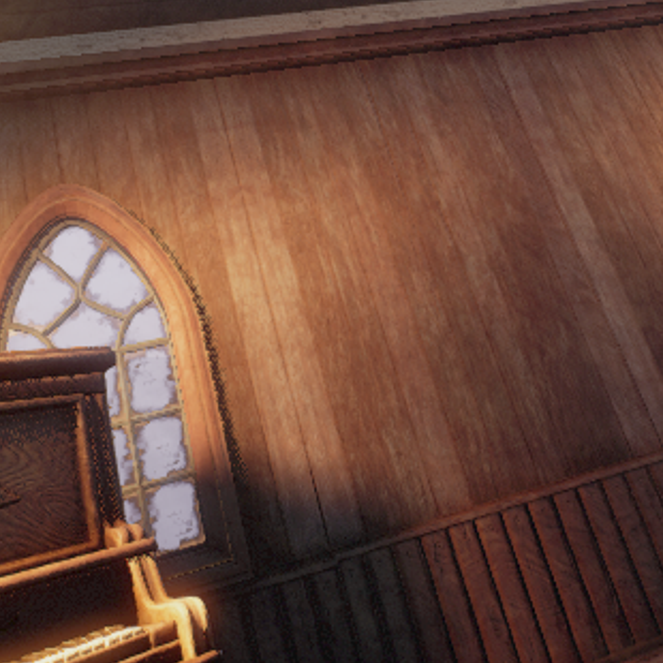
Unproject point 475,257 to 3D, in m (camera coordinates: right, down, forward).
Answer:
(0.89, -0.47, 4.20)

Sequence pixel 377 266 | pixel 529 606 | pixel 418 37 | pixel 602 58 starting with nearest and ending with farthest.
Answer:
pixel 529 606, pixel 377 266, pixel 418 37, pixel 602 58

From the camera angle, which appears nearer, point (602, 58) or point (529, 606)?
point (529, 606)

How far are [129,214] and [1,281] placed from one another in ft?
2.46

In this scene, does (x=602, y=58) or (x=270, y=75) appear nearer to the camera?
(x=270, y=75)

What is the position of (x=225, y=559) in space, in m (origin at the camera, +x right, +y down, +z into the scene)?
(-0.51, 1.06, 3.43)

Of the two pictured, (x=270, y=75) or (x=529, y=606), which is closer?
(x=529, y=606)

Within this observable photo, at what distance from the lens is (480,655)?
3569 mm

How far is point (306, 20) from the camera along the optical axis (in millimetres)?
4368

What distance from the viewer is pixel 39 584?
2.15 meters

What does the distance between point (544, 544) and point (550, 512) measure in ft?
0.54

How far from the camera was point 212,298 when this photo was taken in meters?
3.84

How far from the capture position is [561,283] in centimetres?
426

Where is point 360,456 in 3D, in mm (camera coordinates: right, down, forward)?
(151, 635, 3758)

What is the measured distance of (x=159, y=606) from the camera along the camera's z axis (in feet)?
7.25

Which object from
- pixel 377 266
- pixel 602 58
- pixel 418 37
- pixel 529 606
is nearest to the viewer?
pixel 529 606

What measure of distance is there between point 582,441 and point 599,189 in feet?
5.52

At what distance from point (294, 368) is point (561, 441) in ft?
5.11

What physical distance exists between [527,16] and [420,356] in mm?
2690

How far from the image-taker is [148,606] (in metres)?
2.26

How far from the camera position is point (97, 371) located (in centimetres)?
268

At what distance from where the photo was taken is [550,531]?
379 centimetres

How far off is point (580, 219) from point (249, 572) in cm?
291
